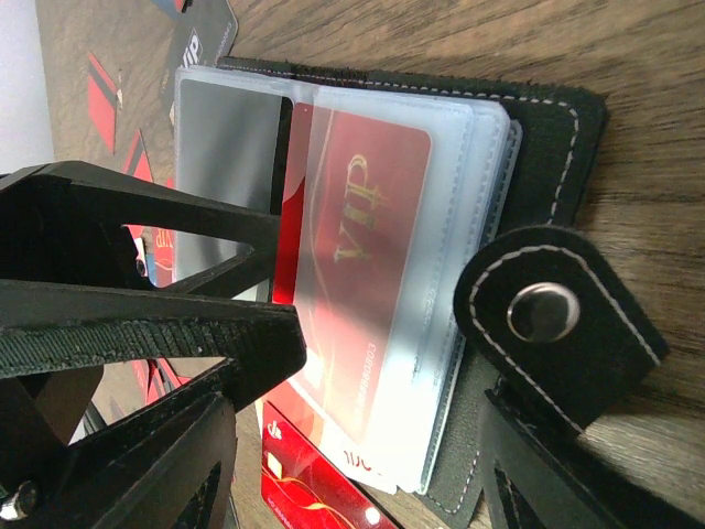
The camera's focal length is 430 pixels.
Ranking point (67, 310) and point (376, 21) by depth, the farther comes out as point (376, 21).
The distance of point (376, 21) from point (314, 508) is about 16.6cm.
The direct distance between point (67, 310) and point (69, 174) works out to 6.9cm.
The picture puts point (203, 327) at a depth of 8.4cm.
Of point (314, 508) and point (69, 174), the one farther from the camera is point (314, 508).
